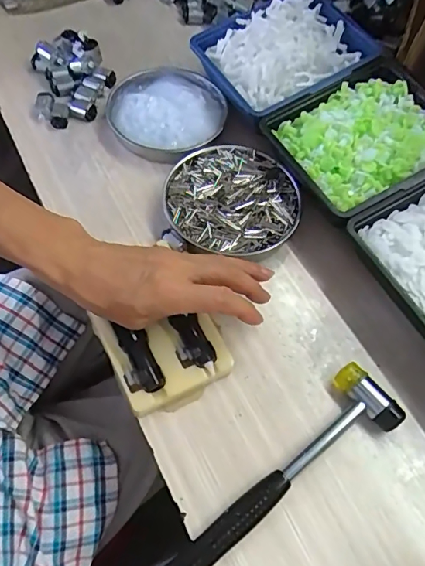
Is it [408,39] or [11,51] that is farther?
[11,51]

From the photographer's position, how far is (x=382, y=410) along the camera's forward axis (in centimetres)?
36.4

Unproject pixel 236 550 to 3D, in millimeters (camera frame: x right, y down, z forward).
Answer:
(17, 192, 324)

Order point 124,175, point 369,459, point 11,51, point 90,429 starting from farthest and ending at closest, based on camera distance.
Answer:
point 11,51, point 124,175, point 90,429, point 369,459

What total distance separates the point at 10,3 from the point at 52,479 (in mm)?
610

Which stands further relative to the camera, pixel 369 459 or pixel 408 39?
pixel 408 39

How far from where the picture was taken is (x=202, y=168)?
18.97 inches

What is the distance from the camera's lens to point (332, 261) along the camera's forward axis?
0.47m

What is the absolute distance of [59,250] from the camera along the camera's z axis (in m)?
0.35

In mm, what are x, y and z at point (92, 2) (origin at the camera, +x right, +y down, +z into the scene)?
(-163, -380, 635)

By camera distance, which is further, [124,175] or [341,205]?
[124,175]

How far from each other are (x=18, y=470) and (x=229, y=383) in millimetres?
206

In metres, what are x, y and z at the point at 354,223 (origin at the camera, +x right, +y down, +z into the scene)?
(0.127, -0.053, 0.413)

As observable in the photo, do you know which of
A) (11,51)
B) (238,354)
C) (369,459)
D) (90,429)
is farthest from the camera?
(11,51)

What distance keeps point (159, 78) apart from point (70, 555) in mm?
520

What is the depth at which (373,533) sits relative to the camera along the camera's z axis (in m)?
0.34

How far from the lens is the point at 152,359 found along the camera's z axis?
0.38 m

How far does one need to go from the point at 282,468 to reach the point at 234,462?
38 mm

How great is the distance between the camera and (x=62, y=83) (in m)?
0.55

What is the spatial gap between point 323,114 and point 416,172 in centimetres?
11.1

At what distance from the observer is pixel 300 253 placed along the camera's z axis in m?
0.48

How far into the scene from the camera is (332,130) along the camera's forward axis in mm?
459

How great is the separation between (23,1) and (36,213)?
443 millimetres
